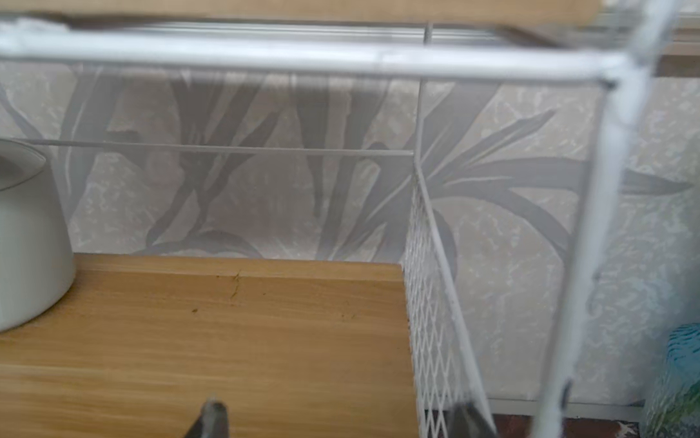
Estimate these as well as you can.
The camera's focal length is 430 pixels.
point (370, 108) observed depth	16 inches
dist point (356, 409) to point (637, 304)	17 inches
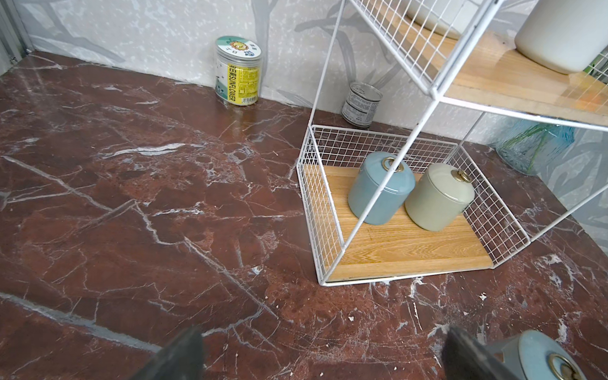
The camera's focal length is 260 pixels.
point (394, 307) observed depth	13 inches
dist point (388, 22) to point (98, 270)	14 inches
